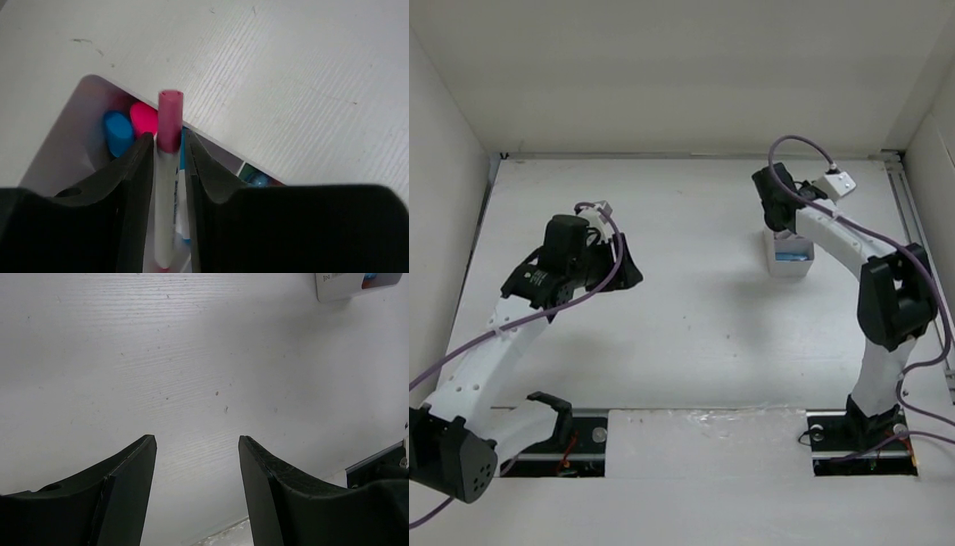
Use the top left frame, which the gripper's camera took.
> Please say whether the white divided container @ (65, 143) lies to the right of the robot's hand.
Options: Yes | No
No
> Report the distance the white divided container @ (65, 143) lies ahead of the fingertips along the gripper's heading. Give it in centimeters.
0.9 centimeters
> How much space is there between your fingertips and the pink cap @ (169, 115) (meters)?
0.020 meters
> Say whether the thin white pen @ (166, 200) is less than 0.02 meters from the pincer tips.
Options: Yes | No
No
